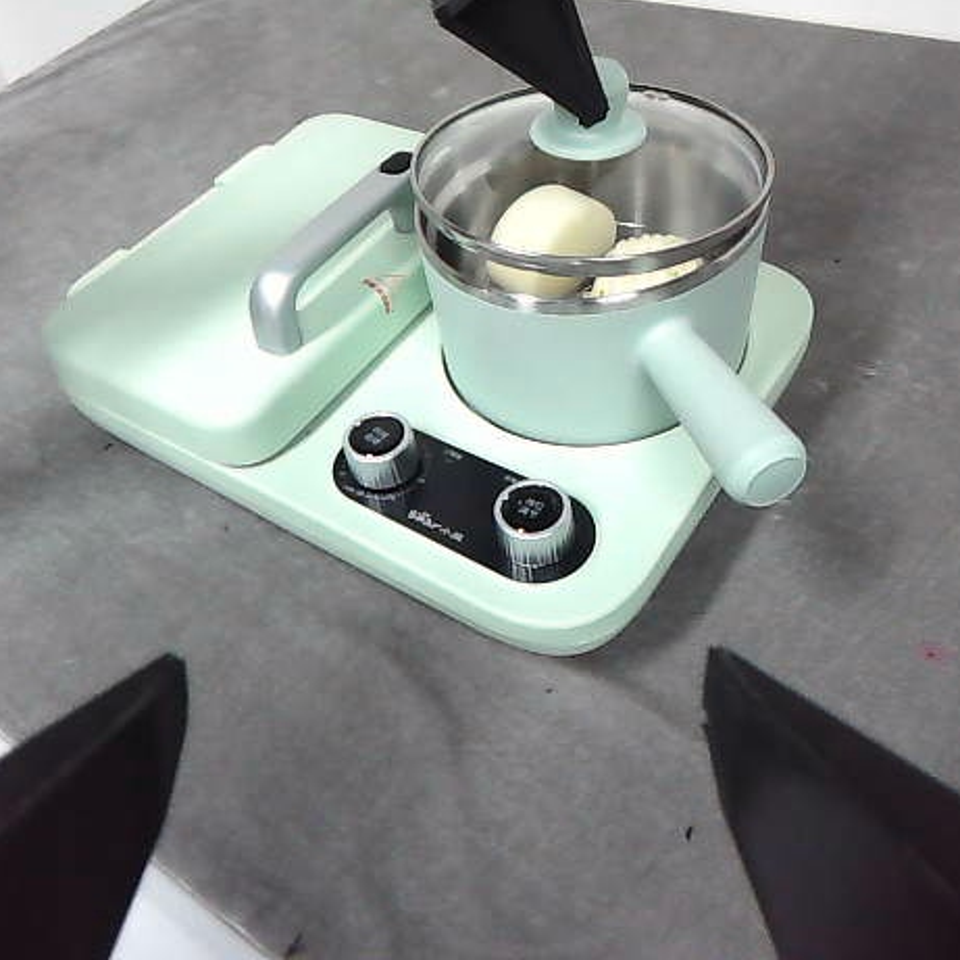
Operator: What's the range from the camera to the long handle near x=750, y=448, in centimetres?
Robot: The camera is separated from the long handle near x=750, y=448 by 33.6 centimetres.
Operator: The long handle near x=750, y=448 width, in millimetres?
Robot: In reality, the long handle near x=750, y=448 is 27 millimetres wide.
